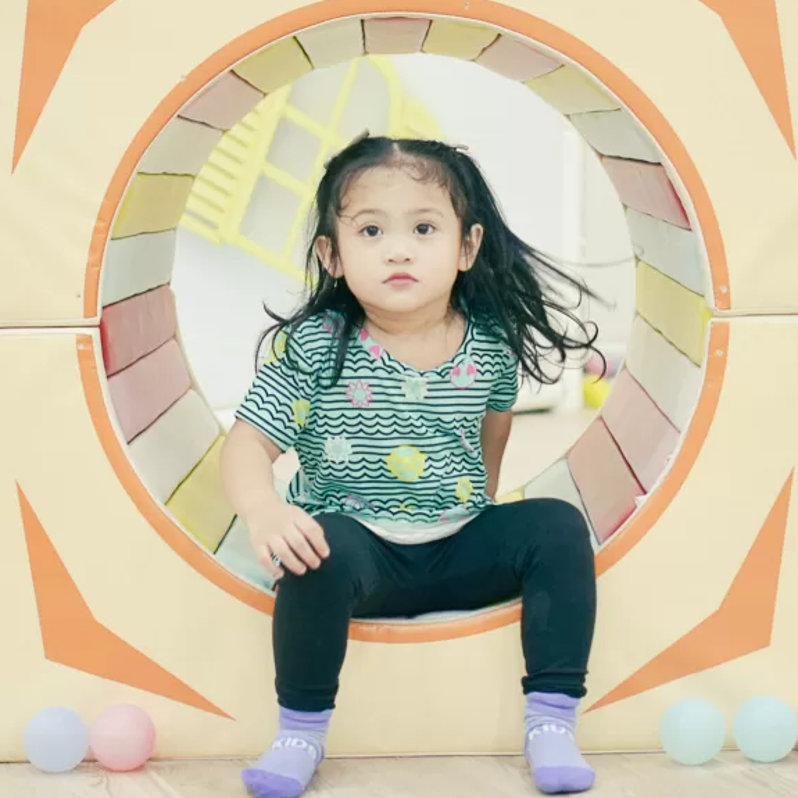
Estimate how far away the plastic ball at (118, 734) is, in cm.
175.4
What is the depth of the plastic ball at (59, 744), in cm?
174.5
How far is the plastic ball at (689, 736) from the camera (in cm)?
175.4
